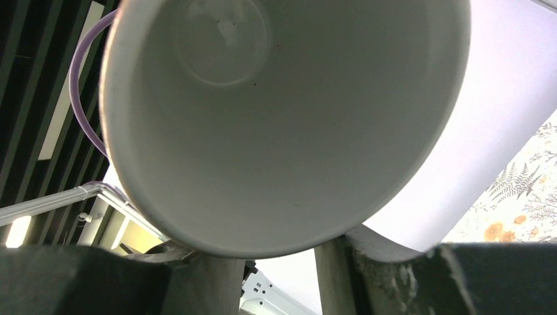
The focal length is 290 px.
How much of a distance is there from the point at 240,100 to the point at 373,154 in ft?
0.207

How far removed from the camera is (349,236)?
0.085m

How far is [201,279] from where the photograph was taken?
62mm

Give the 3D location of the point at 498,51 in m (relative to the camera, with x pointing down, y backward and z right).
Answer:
(-0.243, -0.624, 0.484)

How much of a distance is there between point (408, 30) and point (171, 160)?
0.079m

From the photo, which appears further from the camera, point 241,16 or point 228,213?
point 241,16

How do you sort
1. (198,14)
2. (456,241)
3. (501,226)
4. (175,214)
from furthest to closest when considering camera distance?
(456,241)
(501,226)
(198,14)
(175,214)

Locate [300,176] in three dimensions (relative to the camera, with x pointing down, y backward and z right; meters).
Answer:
(0.005, -0.097, 0.007)

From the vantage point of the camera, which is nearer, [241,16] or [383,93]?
[383,93]

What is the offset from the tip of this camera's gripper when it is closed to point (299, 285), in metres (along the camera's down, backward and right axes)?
(0.350, -0.684, 0.054)

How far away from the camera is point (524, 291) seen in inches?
1.16

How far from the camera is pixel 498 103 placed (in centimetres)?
64.3

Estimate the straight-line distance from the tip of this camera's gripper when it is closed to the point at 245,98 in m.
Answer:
0.053

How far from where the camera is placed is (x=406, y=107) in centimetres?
8.9

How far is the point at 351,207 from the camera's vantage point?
88 millimetres

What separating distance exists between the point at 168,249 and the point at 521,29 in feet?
2.708

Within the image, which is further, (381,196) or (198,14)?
(198,14)

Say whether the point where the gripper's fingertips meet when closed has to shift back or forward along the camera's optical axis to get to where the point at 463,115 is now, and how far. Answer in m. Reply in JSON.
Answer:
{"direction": "forward", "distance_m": 0.514}

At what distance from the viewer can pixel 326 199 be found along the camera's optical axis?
91mm

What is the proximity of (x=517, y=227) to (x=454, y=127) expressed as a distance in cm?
27.0

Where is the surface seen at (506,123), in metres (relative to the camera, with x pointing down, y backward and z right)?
(-0.087, -0.646, 0.517)

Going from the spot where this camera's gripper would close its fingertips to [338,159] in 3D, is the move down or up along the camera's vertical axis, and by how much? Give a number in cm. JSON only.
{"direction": "up", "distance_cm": 1.9}

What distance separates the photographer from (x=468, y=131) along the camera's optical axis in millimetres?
667

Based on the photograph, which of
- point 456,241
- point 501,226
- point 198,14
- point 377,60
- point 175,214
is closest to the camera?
point 175,214

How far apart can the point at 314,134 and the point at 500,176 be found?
0.682 metres

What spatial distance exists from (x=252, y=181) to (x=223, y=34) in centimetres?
7.2

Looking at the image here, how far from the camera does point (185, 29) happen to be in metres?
0.118
